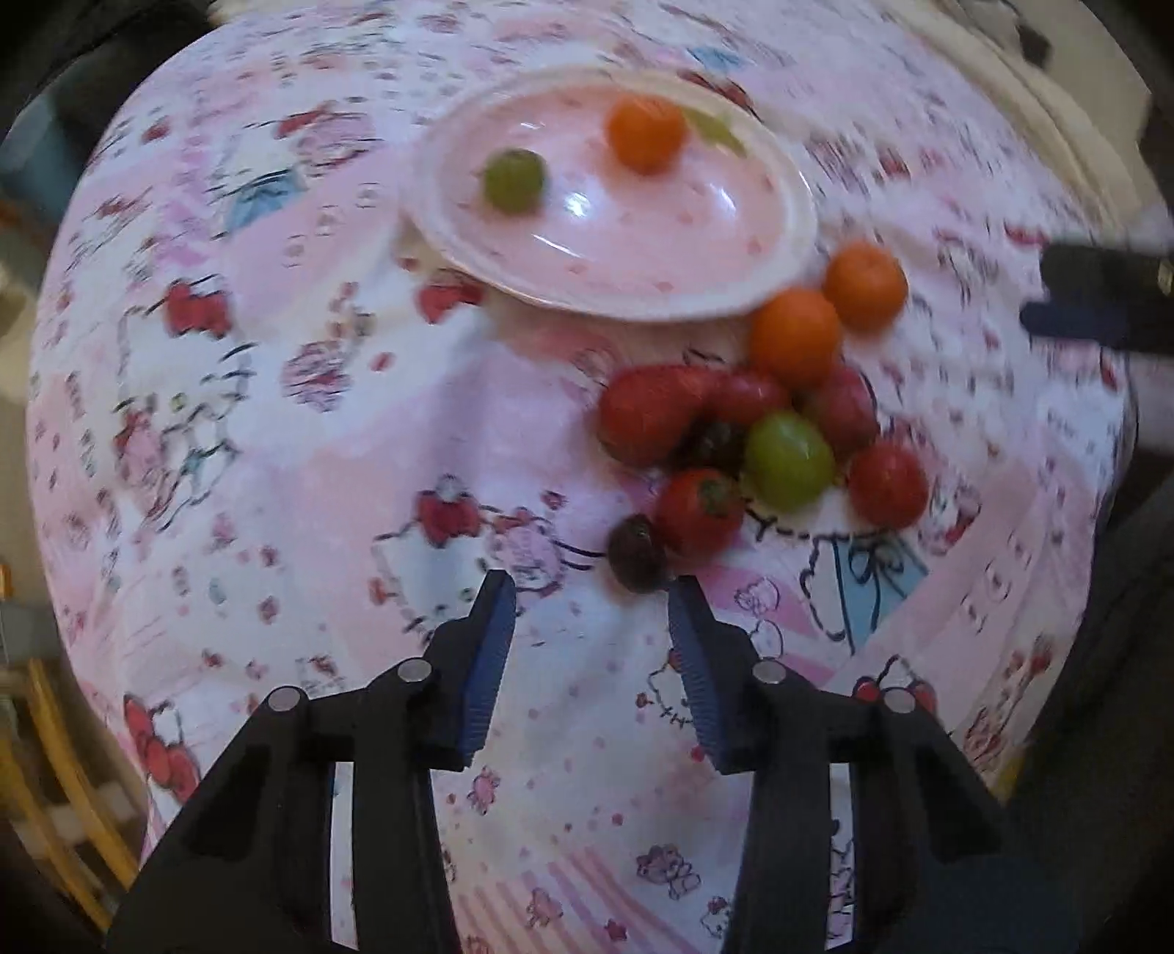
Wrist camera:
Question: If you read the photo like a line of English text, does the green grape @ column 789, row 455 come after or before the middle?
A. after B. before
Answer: A.

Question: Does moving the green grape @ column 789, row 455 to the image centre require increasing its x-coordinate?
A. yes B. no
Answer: B.

